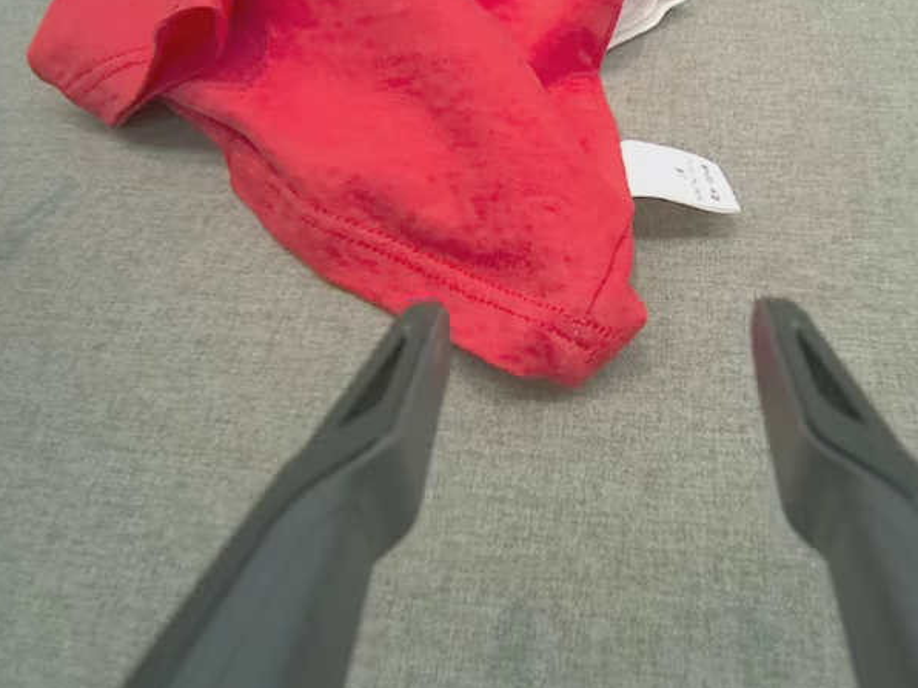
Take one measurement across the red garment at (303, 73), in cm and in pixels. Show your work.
Actual size: about 19.5 cm
Endpoints: (37, 36), (612, 117)
Size in pixels = sqrt((612 - 37)^2 + (117 - 36)^2) = 581 px
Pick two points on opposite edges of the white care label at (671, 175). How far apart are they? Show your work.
Actual size: about 3.0 cm
Endpoints: (626, 167), (730, 187)
Size in pixels = sqrt((730 - 626)^2 + (187 - 167)^2) = 106 px
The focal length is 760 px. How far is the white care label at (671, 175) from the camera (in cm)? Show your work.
Distance = focal length * actual size / size in pixels = 760 * 3.0 / 106 = 21.5 cm
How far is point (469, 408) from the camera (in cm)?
18.4
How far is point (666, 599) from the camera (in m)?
0.157
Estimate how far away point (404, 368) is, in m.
0.091
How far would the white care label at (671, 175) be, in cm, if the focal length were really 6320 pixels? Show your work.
Distance = focal length * actual size / size in pixels = 6320 * 3.0 / 106 = 178.9 cm
